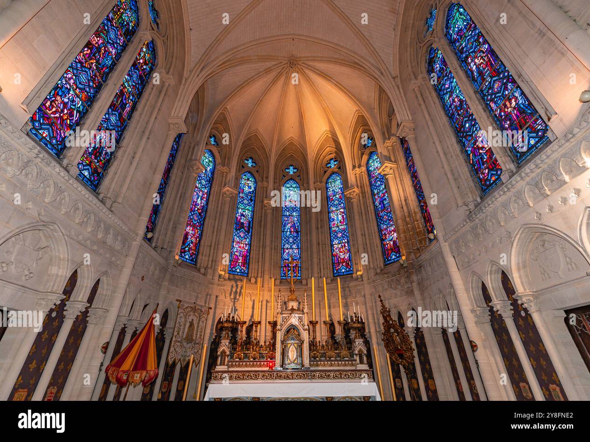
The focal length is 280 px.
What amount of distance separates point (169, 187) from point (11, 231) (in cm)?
664

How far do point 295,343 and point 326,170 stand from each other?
1201 centimetres

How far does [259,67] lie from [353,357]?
14.6m

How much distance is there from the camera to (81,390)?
5.81 m

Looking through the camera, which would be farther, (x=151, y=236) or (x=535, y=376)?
(x=151, y=236)

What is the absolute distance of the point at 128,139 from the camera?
7.92 metres

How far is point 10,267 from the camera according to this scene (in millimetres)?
4635

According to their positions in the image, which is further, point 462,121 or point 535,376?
point 462,121

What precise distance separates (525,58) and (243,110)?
13.5 meters

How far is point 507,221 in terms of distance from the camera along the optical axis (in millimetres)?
5955

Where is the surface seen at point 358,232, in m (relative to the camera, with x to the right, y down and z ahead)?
(3.20, 0.57, 13.81)

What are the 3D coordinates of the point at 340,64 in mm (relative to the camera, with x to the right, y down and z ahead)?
(2327, -7974, 14027)

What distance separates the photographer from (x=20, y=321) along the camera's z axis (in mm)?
4846

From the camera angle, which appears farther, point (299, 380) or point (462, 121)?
point (462, 121)

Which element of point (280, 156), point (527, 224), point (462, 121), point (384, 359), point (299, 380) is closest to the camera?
point (527, 224)

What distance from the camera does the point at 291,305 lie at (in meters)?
8.55

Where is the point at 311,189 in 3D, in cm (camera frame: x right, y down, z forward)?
(98, -193, 1681)

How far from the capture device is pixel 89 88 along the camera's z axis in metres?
6.70

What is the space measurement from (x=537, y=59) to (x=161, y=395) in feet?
43.6

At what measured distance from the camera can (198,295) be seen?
37.6 feet

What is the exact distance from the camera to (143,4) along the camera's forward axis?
887 centimetres

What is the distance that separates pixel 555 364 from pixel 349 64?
13642 mm

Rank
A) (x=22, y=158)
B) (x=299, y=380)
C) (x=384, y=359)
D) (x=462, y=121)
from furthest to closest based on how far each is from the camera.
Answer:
(x=384, y=359)
(x=462, y=121)
(x=299, y=380)
(x=22, y=158)
